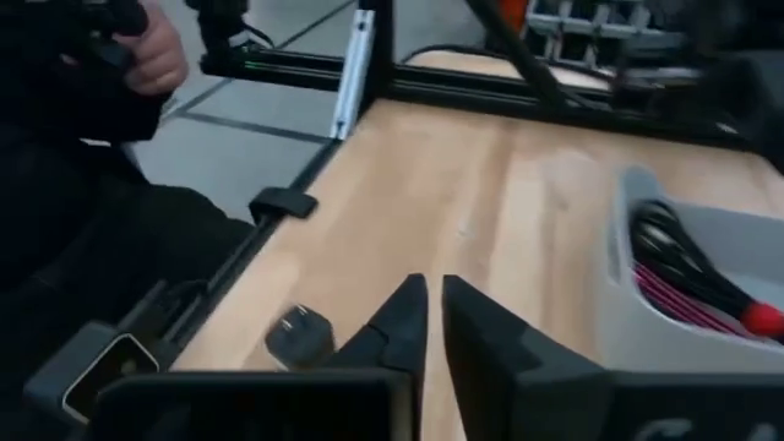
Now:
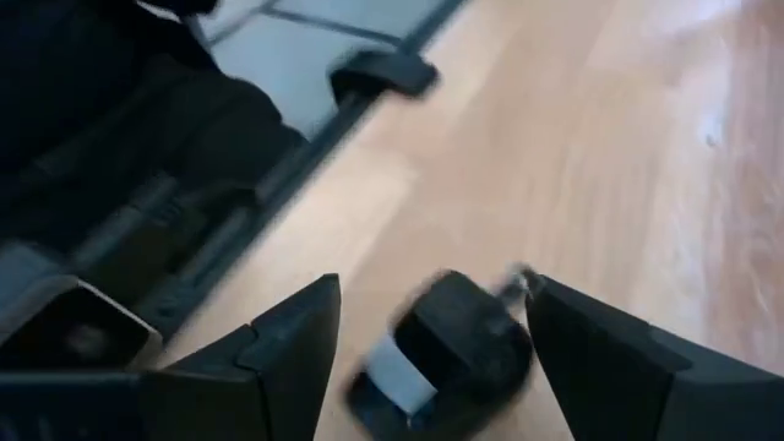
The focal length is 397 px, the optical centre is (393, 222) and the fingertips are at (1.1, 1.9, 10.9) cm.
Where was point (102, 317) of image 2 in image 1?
[136, 356]
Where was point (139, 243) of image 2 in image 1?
[147, 318]
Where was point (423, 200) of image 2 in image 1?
[308, 281]
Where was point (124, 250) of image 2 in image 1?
[141, 322]
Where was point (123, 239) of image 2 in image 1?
[139, 316]
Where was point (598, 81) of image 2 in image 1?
[409, 202]
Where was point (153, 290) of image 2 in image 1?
[153, 345]
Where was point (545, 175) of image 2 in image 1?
[377, 261]
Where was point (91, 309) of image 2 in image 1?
[131, 351]
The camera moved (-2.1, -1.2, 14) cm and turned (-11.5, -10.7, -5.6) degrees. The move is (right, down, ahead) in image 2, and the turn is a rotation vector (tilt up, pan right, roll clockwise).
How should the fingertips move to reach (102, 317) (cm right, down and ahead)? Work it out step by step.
Same point in image 1: (136, 356)
Lens distortion: small
Without the rotation = (136, 356) rotated by (11.5, 10.7, 5.6) degrees = (232, 245)
Shift in x = 232 - 102 = 130 px
Pixels from centre = 232 - 393 = -161 px
Depth = (focal length * move right - pixels from centre * move ahead) / shift = (397 * (-2.1) - (-161) * 14) / 130 = (-833.7 - (-2254)) / 130 = 1420.3 / 130 = 10.9 cm
Right of the camera = (x - centre x) * depth / focal length = (102 - 393) * 10.9 / 397 = -8.0 cm
Down from the camera = (y - centre y) * depth / focal length = (317 - 222) * 10.9 / 397 = 2.6 cm
From the fingertips = (right, down, depth) - fingertips = (-8.0, 2.6, 10.9) - (1.1, 1.9, 10.9) = (-9.1, 0.7, 0.0) cm
Is that point where the fingertips would close? no
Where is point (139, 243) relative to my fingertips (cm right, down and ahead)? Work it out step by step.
Same point in image 1: (147, 318)
Lens distortion: small
Without the rotation = (147, 318) rotated by (11.5, 10.7, 5.6) degrees = (240, 213)
Shift in x = 240 - 139 = 101 px
Pixels from centre = 240 - 393 = -153 px
Depth = (focal length * move right - pixels from centre * move ahead) / shift = (397 * (-2.1) - (-153) * 14) / 101 = (-833.7 - (-2142)) / 101 = 1308.3 / 101 = 13.0 cm
Right of the camera = (x - centre x) * depth / focal length = (139 - 393) * 13.0 / 397 = -8.3 cm
Down from the camera = (y - centre y) * depth / focal length = (243 - 222) * 13.0 / 397 = 0.7 cm
From the fingertips = (right, down, depth) - fingertips = (-8.3, 0.7, 13.0) - (1.1, 1.9, 10.9) = (-9.4, -1.2, 2.1) cm
Is that point where the fingertips would close? no
